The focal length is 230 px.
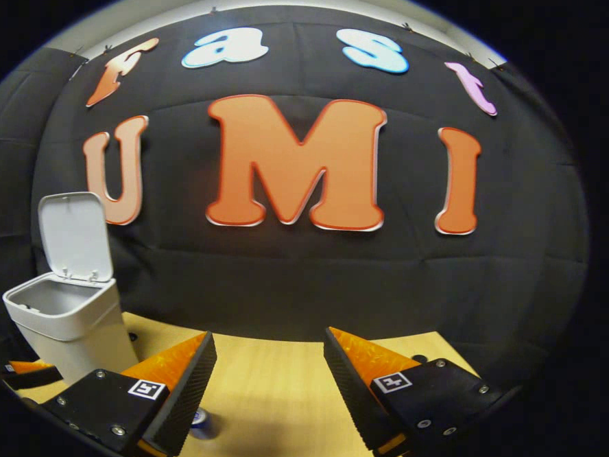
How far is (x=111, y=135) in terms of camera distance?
14.07 inches

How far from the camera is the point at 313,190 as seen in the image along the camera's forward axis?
409 mm

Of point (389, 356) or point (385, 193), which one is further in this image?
point (385, 193)

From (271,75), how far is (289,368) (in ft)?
2.484

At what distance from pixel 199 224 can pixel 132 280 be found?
319 millimetres

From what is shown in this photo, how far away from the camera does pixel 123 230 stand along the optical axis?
0.423 m

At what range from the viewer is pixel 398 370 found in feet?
0.261

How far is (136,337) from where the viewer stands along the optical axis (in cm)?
41.7

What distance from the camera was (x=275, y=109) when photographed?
37.3 cm

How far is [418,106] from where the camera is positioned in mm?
373

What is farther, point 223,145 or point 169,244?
point 169,244

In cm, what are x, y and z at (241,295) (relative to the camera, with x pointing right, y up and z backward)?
(-14.2, -17.9, -47.6)

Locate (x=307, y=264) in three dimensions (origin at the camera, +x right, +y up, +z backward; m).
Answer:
(0.008, -0.085, -0.454)

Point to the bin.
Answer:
(68,320)

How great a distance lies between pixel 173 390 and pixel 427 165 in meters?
0.528

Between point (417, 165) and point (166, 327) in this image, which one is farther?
point (166, 327)

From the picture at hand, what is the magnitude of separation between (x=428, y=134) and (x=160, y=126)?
23.61 inches

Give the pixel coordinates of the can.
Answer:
(200,423)

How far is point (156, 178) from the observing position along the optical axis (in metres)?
0.398
